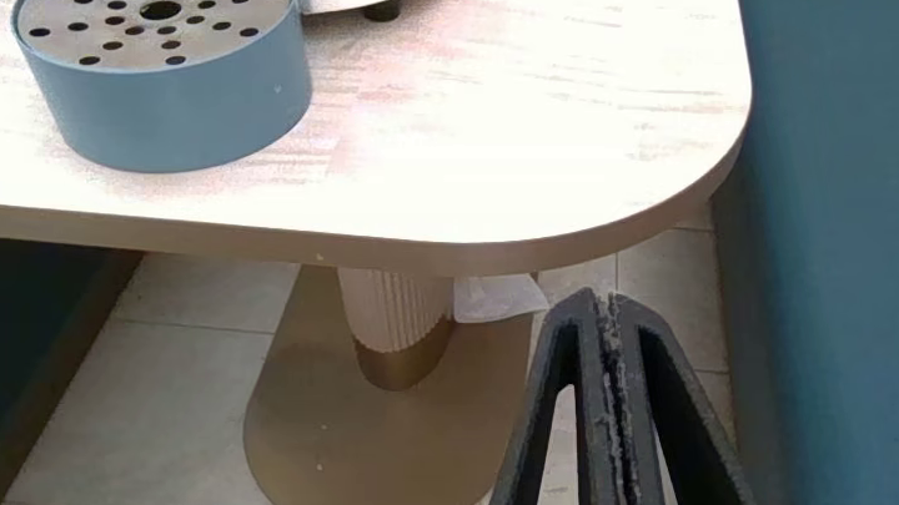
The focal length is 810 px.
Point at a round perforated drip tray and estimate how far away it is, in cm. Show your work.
Pixel: (155, 5)
Endpoints: (19, 6), (290, 6)
Size in the image = 290 - 19 = 271 px
True size ~ 12.0 cm
Depth = focal length * true size / size in the image = 810 * 12.0 / 271 = 35.9 cm
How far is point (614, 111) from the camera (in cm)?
38.7
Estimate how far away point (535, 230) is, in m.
0.343
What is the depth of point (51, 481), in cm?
104.7
